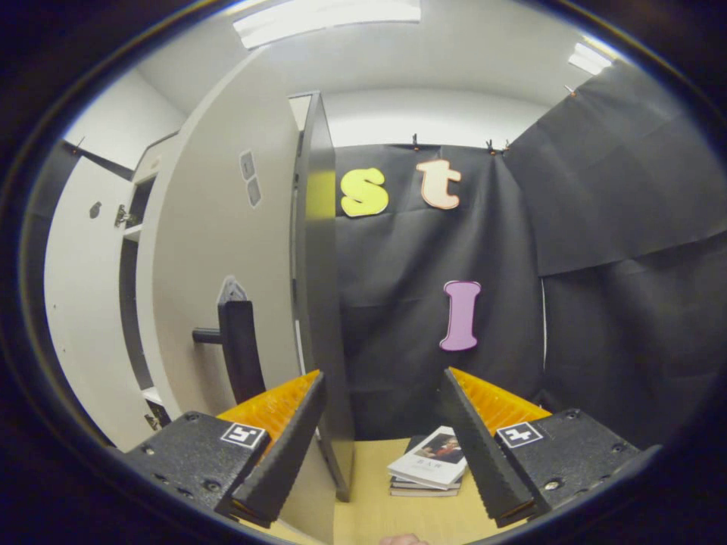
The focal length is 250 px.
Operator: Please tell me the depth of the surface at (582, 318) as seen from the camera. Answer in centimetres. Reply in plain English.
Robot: Roughly 55.8 centimetres.
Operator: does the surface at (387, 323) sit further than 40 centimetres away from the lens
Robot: Yes.
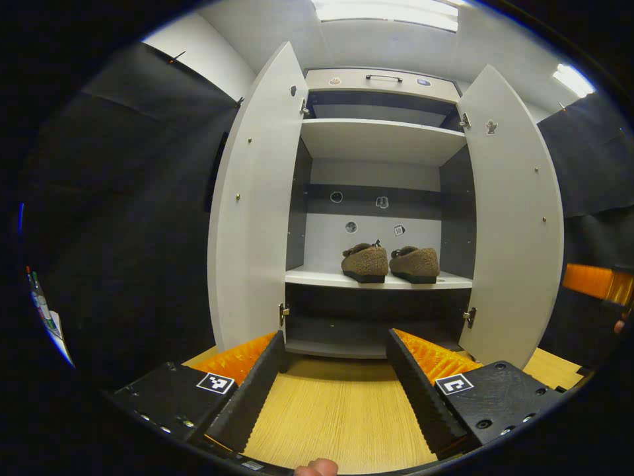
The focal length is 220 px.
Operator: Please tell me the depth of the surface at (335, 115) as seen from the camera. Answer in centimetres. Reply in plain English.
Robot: Roughly 64.3 centimetres.
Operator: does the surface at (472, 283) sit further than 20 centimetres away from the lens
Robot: Yes.
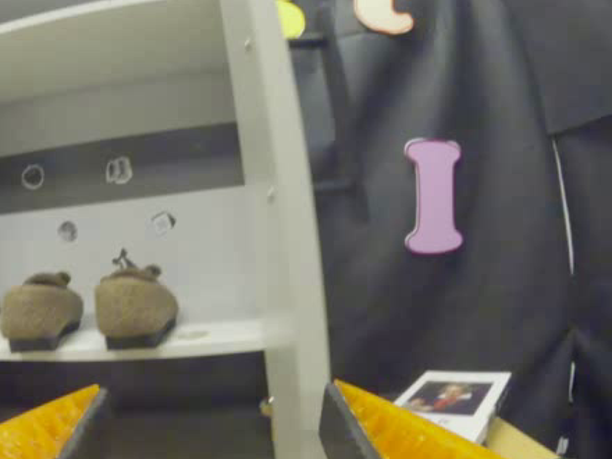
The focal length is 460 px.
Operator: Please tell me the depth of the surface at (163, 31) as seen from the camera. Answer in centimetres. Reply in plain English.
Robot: Roughly 53.1 centimetres.
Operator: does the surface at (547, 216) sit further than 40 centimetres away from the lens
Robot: Yes.
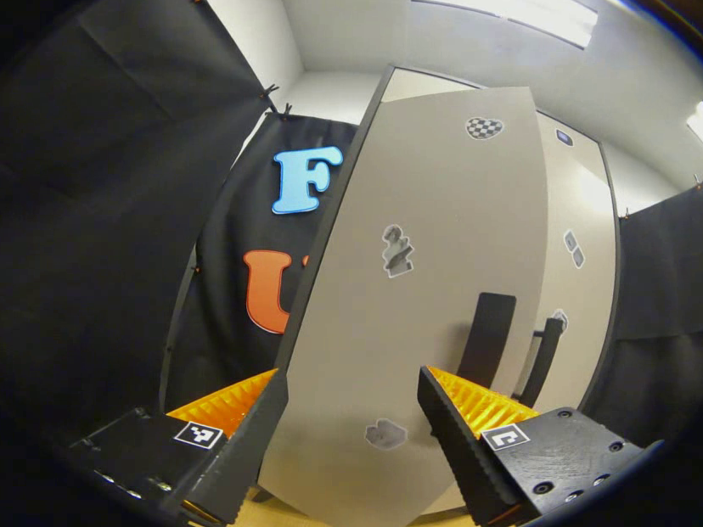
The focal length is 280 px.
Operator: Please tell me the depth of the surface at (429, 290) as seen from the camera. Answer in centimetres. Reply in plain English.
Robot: Roughly 24.6 centimetres.
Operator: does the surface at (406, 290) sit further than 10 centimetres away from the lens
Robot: Yes.
